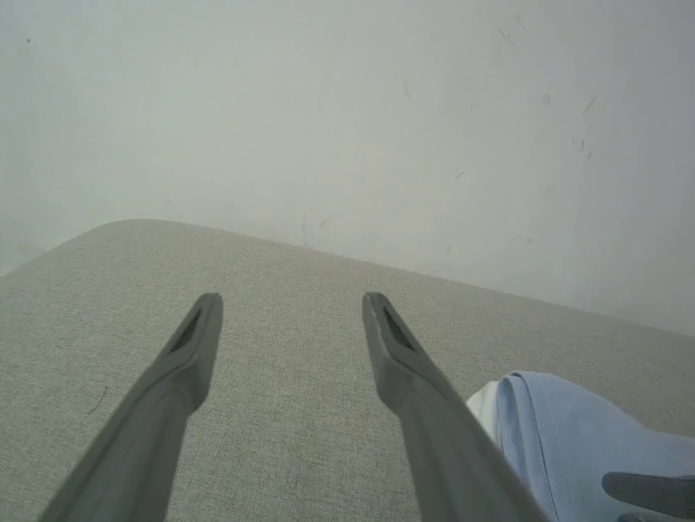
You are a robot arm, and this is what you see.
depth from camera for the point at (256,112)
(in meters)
Approximately 0.565 m.
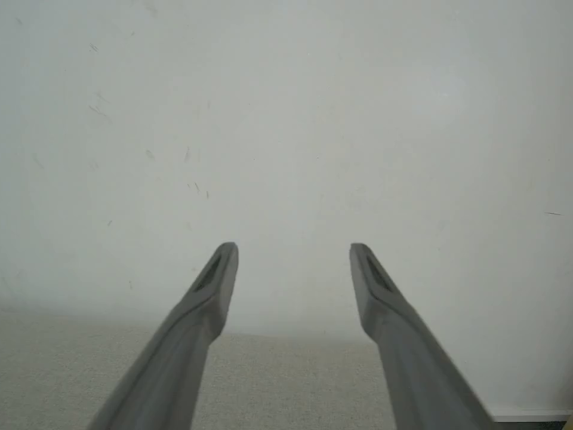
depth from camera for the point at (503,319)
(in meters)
Approximately 0.557 m.
